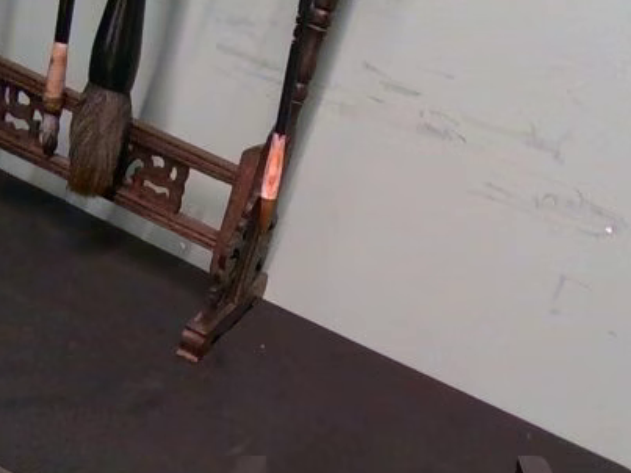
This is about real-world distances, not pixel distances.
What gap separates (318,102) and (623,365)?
256mm

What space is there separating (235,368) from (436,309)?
5.39 inches

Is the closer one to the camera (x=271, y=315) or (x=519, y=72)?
(x=519, y=72)

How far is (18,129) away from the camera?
1.377 feet

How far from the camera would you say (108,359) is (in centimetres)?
34.7

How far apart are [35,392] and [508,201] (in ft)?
0.924

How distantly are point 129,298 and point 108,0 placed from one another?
176 millimetres

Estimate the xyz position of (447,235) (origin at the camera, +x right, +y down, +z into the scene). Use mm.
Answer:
(84, 0, 391)

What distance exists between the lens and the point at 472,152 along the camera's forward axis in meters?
0.371

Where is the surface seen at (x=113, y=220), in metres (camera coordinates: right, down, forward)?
(-0.151, -0.012, 0.479)

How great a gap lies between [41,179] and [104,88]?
16.8 centimetres

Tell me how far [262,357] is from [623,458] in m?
0.251

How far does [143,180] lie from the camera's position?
15.72 inches

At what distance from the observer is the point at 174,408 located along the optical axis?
1.074 ft

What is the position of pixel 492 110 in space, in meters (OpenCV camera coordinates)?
(0.104, -0.074, 0.360)

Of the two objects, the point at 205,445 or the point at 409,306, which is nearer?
the point at 205,445

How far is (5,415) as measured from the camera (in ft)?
0.959

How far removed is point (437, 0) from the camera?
0.354 m

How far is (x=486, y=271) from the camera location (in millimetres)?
388

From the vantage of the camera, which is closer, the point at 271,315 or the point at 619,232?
the point at 619,232

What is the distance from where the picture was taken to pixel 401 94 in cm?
37.7
